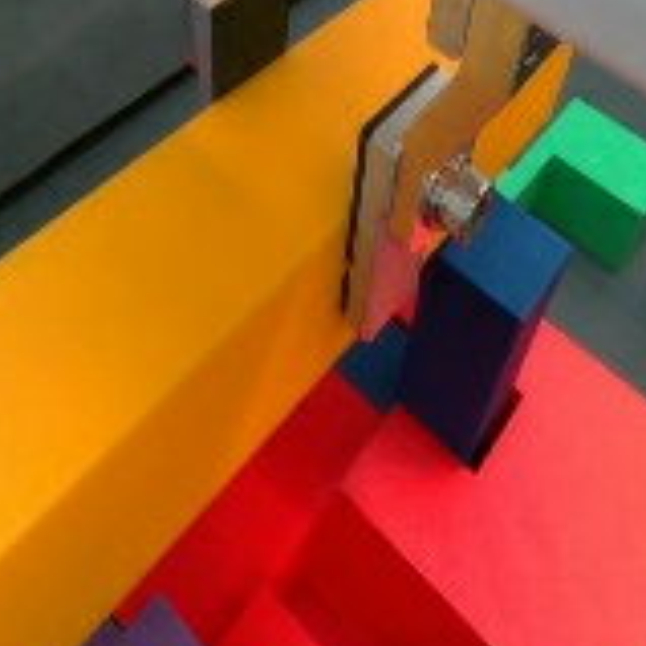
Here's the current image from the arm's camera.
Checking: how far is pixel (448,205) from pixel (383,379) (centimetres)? ~13.4 cm
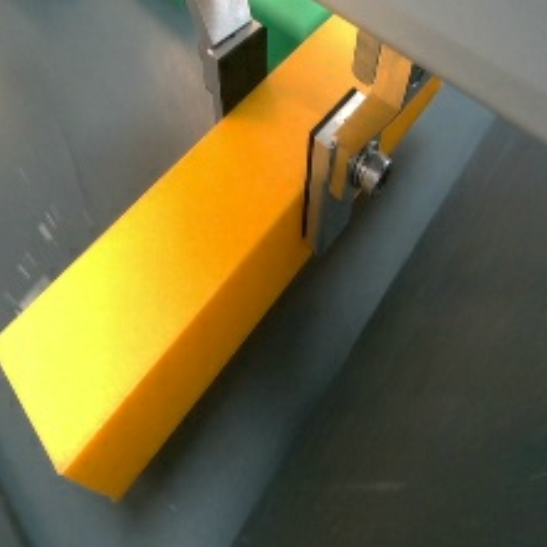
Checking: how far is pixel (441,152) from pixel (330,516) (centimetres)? ~16.1 cm
